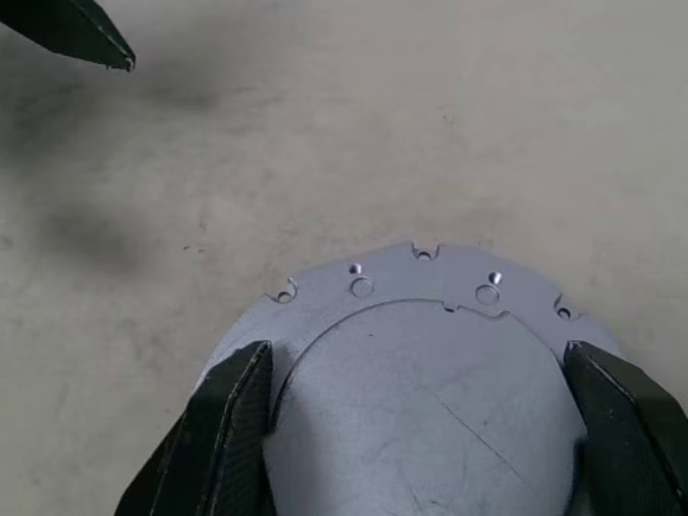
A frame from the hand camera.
Checking: how far is the lid at (420, 460) from my camera right now?
[A] 2 cm
[B] 1 cm
[C] 9 cm
[D] 4 cm
C
How much distance lies between the lid at (420, 460) and the spot at pixel (222, 50), point to point?
[A] 4 cm
[B] 2 cm
[C] 17 cm
[D] 8 cm
C
I want to know how far the spot at pixel (417, 289) is from the camera.
[A] 11 cm
[B] 6 cm
A
From where this photo was taken, how far away is the spot at pixel (17, 448)?
[A] 6 cm
[B] 12 cm
B
